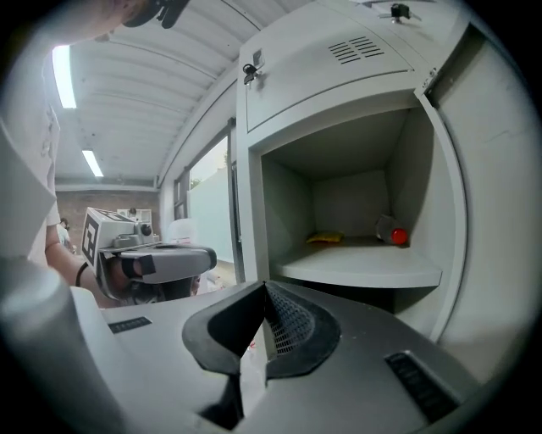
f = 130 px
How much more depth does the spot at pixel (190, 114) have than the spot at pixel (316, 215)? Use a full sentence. The spot at pixel (190, 114) sits deeper in the scene than the spot at pixel (316, 215), by 30.2 inches.
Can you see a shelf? yes
